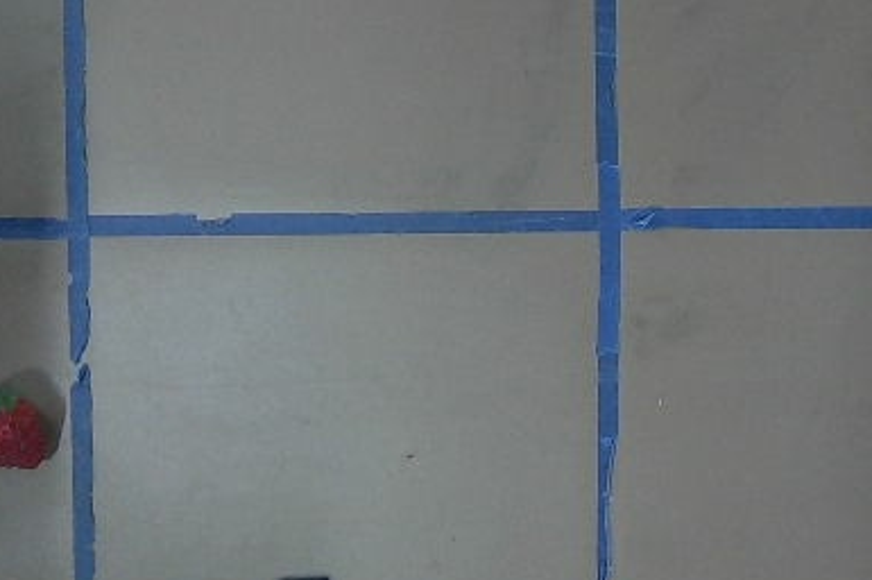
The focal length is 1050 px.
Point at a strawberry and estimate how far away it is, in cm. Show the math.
Position in the image: (7, 436)
Edge pixels: (6, 393), (6, 465)
Span in pixels = 465 − 393 = 72 px
Actual span ≈ 3.2 cm
Depth = focal length × actual span / span in pixels = 1050 × 3.2 / 72 = 46.7 cm
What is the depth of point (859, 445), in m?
0.49
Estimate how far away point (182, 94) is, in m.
0.48
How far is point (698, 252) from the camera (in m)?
0.49
